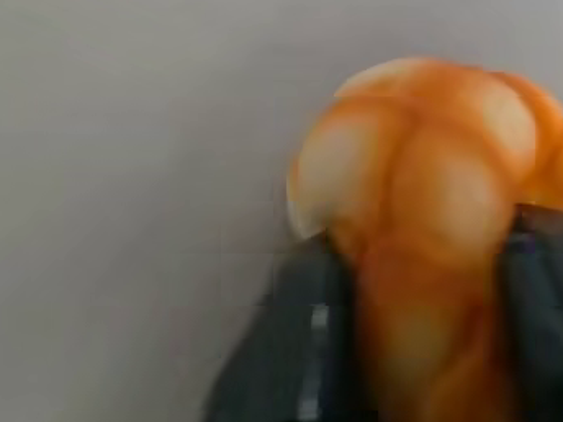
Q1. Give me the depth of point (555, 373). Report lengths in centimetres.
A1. about 6.2 centimetres

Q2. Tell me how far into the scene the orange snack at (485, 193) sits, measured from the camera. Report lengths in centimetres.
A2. about 7.8 centimetres

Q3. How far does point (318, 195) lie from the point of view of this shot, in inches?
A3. about 3.5 inches

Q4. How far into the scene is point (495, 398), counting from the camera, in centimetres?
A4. about 7.0 centimetres

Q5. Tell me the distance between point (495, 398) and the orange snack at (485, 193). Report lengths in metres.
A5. about 0.024 metres

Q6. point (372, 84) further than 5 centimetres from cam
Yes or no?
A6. yes

